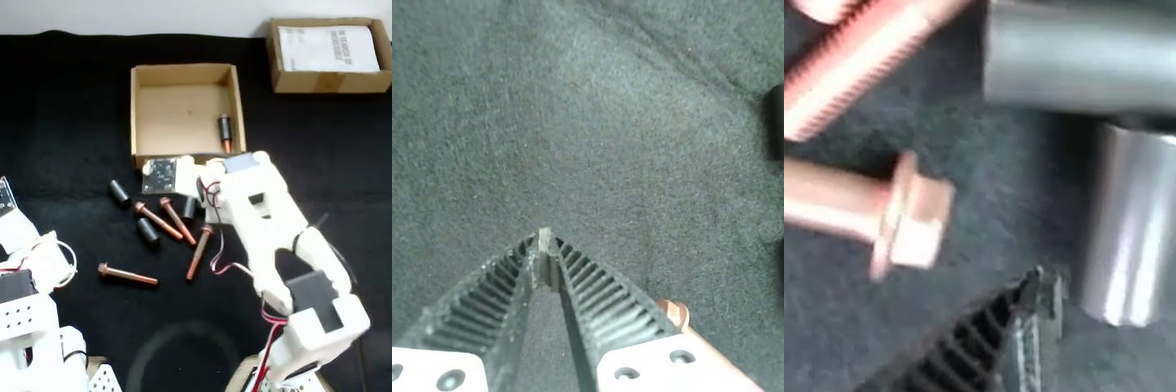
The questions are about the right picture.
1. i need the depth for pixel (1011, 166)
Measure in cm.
Around 15.2 centimetres.
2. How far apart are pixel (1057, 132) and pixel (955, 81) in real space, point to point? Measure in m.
Roughly 0.022 metres in a straight line.
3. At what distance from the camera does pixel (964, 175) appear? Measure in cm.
Somewhere near 15.1 centimetres.
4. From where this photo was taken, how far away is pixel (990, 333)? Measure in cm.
Its depth is about 11.7 centimetres.
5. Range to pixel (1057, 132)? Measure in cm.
The depth is 15.1 centimetres.
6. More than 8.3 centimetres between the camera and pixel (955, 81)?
Yes
